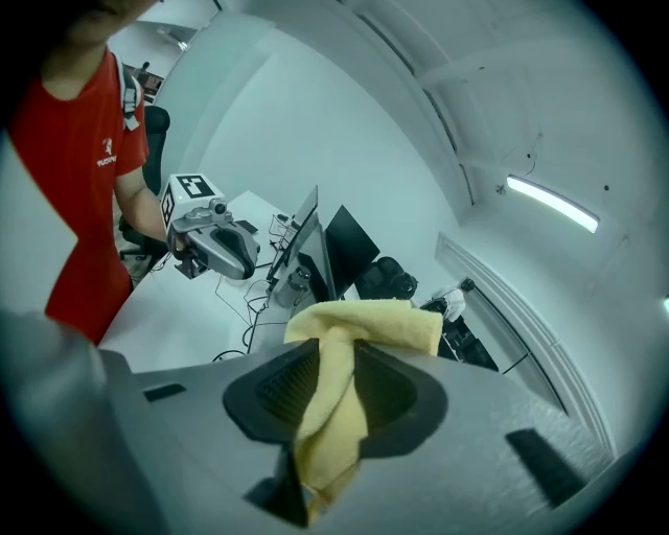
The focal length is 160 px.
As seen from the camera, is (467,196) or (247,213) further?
(467,196)

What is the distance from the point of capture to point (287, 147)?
1711 millimetres

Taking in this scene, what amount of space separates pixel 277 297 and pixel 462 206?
398.8 cm

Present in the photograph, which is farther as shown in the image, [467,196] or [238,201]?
[467,196]

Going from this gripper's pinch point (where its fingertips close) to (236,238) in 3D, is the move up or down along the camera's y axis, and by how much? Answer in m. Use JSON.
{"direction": "up", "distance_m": 0.091}

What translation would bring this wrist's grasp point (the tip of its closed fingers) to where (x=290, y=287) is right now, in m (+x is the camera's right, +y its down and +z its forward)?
(-0.187, 0.057, 0.546)

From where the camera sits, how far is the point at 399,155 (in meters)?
2.03

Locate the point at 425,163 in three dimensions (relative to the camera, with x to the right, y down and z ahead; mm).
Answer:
(1514, -1652, 2179)

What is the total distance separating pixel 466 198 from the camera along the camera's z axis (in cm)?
274.9

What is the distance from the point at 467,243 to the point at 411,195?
1.69m

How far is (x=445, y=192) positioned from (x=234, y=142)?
11.774 feet

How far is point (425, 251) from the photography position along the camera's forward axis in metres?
3.17

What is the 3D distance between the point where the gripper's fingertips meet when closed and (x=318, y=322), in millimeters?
12

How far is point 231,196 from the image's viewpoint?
1860 millimetres

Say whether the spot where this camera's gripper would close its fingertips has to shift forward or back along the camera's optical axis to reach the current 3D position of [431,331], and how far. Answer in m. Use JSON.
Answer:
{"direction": "back", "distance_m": 0.026}

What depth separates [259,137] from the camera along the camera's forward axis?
155.8cm

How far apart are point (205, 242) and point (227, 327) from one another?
432 mm

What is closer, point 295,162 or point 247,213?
point 247,213

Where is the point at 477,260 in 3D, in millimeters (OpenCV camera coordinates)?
(2554, -24, 2285)

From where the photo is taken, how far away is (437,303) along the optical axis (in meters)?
1.87

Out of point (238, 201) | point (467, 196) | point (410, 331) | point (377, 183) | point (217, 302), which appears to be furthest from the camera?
point (467, 196)

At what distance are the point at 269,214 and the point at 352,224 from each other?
2.650 ft

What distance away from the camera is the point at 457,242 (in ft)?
8.83

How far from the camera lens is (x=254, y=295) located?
645mm

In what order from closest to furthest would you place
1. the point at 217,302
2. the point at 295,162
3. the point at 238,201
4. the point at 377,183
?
the point at 217,302 < the point at 238,201 < the point at 295,162 < the point at 377,183

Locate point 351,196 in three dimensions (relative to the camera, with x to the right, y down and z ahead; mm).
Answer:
(241, -972, 2246)

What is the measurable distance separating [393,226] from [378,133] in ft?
4.95
